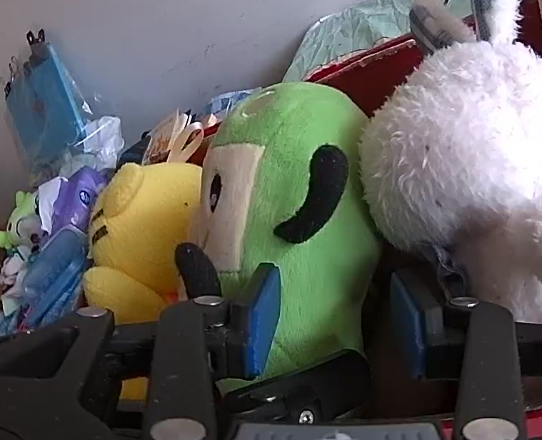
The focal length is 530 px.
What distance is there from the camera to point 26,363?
0.265 ft

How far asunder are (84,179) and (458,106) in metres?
0.828

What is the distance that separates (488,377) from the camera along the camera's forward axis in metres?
0.070

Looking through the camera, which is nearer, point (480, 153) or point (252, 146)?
point (480, 153)

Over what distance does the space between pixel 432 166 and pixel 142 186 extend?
0.194 meters

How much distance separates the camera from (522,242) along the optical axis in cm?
12.2

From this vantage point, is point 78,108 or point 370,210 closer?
point 370,210

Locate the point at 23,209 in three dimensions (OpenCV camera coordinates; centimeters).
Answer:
(-50.8, -0.7, 101.5)

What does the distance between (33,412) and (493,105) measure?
13.0cm

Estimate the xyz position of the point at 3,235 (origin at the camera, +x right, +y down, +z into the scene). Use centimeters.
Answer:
(-58.0, 4.9, 105.7)

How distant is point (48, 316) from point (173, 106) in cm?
42.9

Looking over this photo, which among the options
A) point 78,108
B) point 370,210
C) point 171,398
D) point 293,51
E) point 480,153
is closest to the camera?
point 171,398

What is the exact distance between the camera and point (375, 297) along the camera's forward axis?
0.193 m

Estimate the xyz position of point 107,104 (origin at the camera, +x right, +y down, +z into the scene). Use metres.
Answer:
(-0.318, -0.212, 0.978)

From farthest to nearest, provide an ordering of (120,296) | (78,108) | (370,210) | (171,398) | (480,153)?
(78,108)
(120,296)
(370,210)
(480,153)
(171,398)

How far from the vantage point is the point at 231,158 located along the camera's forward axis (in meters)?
0.186

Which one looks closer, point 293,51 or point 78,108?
point 293,51

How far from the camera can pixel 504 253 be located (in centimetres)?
13.2

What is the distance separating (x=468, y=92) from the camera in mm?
138

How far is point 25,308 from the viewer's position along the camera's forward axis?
805 mm

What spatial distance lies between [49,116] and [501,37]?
35.91 inches

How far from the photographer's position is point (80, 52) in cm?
89.2

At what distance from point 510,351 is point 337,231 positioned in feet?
0.329
